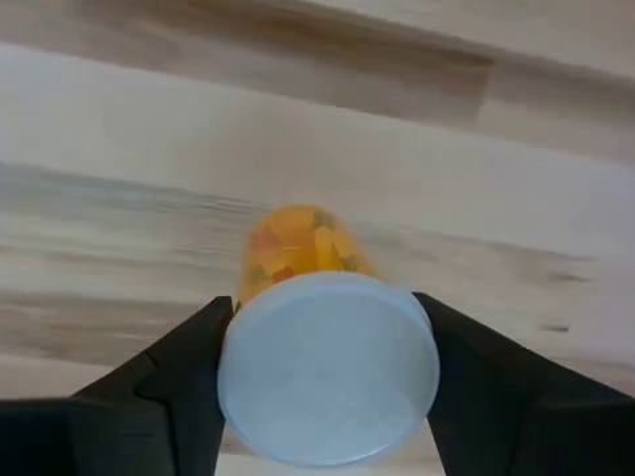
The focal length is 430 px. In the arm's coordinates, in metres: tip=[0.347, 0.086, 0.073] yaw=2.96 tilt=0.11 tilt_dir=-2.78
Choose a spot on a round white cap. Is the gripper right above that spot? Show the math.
Round white cap: at (328, 368)
Spot straight below the gripper: (316, 316)
Gap right in the picture ~ -0.003 m
Gap up in the picture ~ 0.005 m (measured parallel to the ground, though from here the point appears below the landing spot)
Picture right, in the arm's axes = (cos(yaw), sin(yaw)) = (cos(2.96), sin(2.96)) = (-0.984, 0.181)
Picture up, in the arm's axes = (-sin(yaw), cos(yaw)) = (-0.181, -0.984)
Move = gap right * picture right + gap up * picture up = -0.003 * (-0.984, 0.181) + 0.005 * (-0.181, -0.984) = (0.002, -0.005) m
Target = tip + move = (0.347, 0.086) + (0.002, -0.005) = (0.349, 0.081) m
Distance to move = sqrt(0.002**2 + (-0.005)**2) = 0.005 m
Lined up (within 0.02 m)? 0.005 < 0.02, so yes
